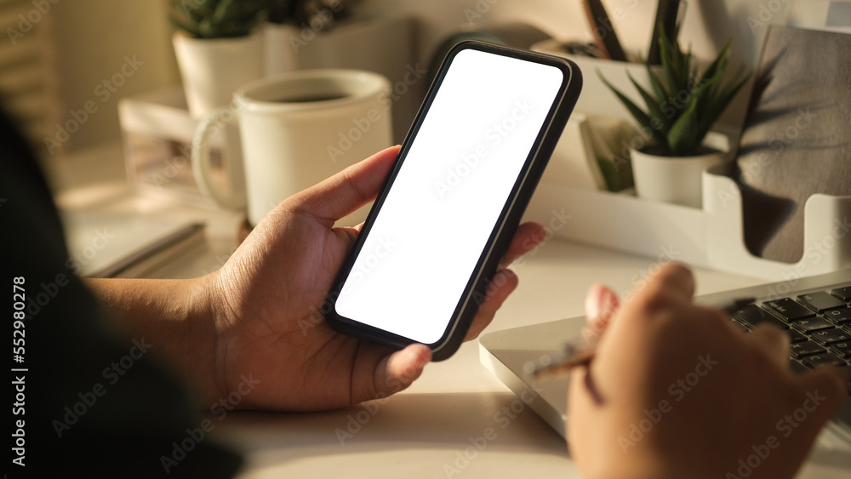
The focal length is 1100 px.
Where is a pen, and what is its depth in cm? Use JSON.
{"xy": [590, 349], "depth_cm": 43.4}
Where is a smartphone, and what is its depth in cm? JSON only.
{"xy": [453, 196], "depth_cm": 54.3}
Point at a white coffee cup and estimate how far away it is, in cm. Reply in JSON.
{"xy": [298, 134], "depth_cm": 69.2}
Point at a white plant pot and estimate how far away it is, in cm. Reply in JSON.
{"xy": [672, 176], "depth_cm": 66.6}
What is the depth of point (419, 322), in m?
0.527
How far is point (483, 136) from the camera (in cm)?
54.4
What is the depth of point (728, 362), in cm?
42.6
